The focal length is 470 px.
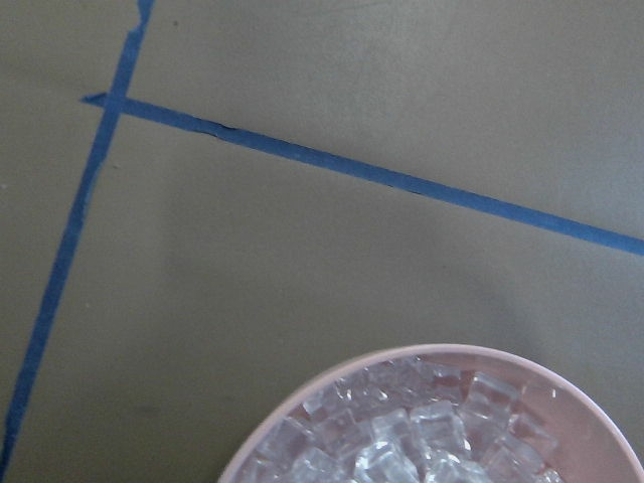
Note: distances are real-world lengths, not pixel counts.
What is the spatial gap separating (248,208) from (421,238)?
0.110 m

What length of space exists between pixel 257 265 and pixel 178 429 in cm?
10.7

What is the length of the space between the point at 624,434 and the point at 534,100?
0.226 m

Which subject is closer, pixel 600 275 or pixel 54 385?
pixel 54 385

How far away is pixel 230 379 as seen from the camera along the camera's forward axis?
0.917ft

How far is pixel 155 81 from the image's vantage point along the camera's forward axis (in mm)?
283

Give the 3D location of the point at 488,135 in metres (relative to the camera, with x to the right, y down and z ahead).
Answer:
(0.107, -0.068, 0.301)

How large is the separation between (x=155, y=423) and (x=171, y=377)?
28 millimetres

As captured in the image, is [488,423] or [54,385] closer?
[488,423]

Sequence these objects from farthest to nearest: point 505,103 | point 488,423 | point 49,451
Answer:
1. point 505,103
2. point 49,451
3. point 488,423

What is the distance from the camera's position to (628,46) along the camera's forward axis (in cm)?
31.4

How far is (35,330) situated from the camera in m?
0.270

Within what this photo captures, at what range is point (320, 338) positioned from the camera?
0.936 feet

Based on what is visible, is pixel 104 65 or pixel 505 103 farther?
pixel 505 103

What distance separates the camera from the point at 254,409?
0.280 m

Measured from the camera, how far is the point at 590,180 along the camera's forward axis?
30.7cm

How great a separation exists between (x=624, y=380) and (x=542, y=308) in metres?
0.074

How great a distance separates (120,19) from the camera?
283 mm

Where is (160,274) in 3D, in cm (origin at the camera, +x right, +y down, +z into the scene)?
(-9.7, 2.0, 27.8)

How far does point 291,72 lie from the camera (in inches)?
11.47

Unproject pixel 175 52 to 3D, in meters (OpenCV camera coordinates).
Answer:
(-0.091, -0.115, 0.285)

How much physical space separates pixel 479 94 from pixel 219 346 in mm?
229

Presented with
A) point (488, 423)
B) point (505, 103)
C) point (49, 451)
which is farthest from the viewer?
point (505, 103)
